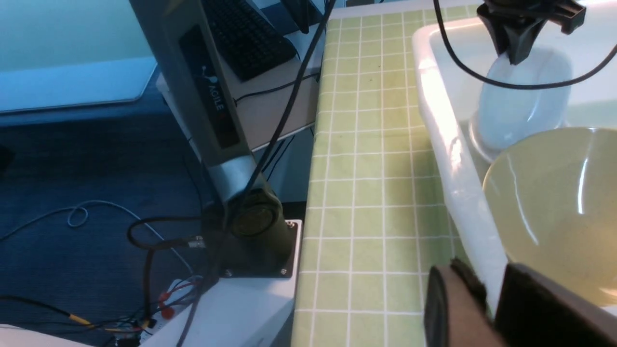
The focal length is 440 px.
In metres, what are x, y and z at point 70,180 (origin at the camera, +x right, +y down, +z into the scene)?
(-0.917, -0.002, 1.637)

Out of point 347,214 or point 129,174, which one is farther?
point 129,174

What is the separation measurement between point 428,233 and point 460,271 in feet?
1.41

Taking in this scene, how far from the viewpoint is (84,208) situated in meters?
1.53

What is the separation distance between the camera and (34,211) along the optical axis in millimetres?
1565

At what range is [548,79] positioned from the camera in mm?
488

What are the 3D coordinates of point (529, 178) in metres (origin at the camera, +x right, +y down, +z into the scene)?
(0.235, -0.003, 0.486)

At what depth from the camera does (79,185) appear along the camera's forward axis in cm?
161.2

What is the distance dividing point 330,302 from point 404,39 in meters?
0.50

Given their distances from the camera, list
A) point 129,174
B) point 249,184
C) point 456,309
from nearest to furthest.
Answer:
point 456,309 → point 249,184 → point 129,174

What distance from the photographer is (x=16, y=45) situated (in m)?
1.65

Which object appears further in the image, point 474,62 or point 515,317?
point 474,62

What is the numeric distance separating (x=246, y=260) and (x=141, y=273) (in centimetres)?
95.0

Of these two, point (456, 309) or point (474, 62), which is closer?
point (456, 309)

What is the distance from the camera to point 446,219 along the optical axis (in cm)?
52.6

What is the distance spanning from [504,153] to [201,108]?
316 mm

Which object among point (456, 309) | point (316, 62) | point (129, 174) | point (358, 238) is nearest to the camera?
point (456, 309)

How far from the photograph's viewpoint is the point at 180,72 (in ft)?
1.14

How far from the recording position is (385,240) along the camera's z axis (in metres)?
0.52

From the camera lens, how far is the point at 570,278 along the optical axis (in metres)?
0.45

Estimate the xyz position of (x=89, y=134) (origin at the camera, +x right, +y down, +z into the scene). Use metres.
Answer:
(-0.930, -0.192, 1.800)

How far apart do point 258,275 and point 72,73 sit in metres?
1.61

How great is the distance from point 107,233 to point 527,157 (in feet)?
4.40
